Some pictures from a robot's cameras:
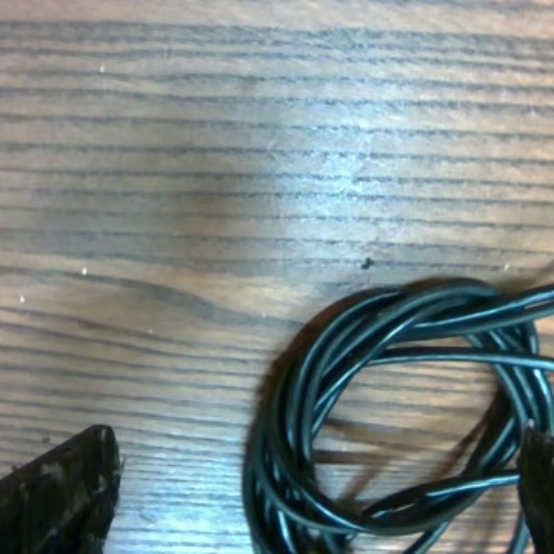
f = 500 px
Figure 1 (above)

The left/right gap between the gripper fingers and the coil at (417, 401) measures 3.2 cm to the right.
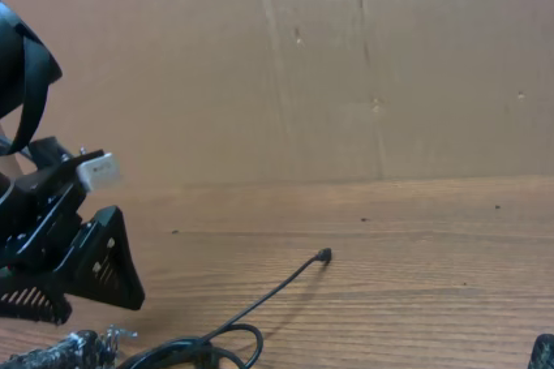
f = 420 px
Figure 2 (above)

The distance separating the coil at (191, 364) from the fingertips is 31.1 cm.
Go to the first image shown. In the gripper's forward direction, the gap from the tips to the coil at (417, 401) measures 6.5 cm.
